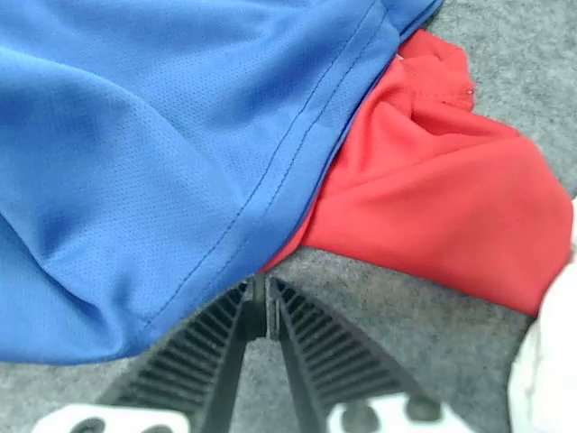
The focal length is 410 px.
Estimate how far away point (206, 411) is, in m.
0.077
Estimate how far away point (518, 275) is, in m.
0.144
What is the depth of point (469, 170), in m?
0.138
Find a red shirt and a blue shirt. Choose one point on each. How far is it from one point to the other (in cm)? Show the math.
Red shirt: at (432, 207), depth ≈ 13.8 cm
Blue shirt: at (162, 135), depth ≈ 13.4 cm
Gap across the image ≈ 9.3 cm
Depth gap = 13.8 - 13.4 = 0.4 cm
Straight-line distance = √(gap across the image² + depth gap²) = √(9.3² + 0.4²) = 9.3 cm
